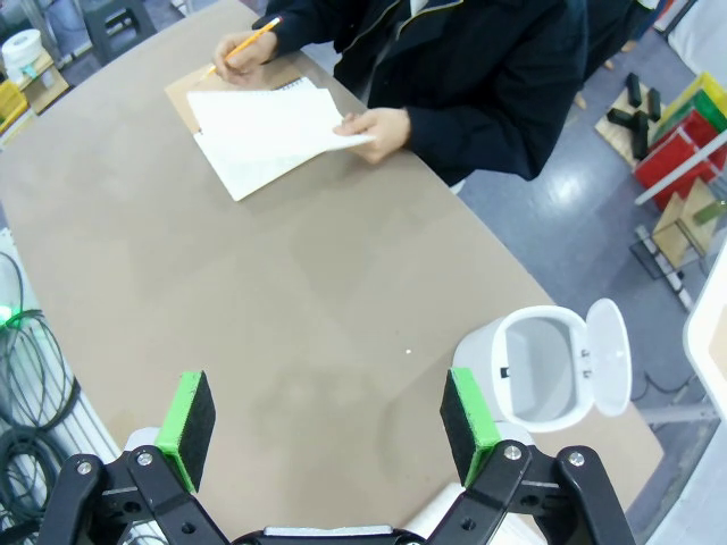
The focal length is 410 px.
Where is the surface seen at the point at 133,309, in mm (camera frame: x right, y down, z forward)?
(-314, 37, 503)

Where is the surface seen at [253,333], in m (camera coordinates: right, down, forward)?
(-0.141, 0.065, 0.513)

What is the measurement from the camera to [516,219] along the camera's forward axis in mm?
1626

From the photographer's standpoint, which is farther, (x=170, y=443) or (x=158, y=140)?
(x=158, y=140)

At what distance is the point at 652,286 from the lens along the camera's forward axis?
162.3cm

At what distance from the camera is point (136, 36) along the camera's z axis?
1677 mm

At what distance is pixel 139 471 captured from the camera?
0.282 feet

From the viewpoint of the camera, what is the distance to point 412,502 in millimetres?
473

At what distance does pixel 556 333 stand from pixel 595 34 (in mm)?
1634

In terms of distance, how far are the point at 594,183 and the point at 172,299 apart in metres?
1.898

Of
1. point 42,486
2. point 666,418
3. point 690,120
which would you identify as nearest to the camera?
point 42,486

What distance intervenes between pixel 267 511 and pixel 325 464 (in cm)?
9.8

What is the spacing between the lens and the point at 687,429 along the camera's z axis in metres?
1.438

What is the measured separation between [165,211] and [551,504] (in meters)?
0.588

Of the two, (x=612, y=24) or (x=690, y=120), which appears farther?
(x=690, y=120)

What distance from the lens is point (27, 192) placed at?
529 millimetres

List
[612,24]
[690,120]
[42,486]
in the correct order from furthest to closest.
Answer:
[690,120] > [612,24] > [42,486]

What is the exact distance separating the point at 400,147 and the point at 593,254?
1.399 m

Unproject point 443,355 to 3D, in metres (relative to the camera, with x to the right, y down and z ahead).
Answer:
(0.104, 0.096, 0.529)

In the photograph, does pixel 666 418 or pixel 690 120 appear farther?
pixel 690 120

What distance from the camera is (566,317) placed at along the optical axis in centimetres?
42.1

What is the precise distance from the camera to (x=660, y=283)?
163.2 centimetres

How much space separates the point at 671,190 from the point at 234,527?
85.28 inches
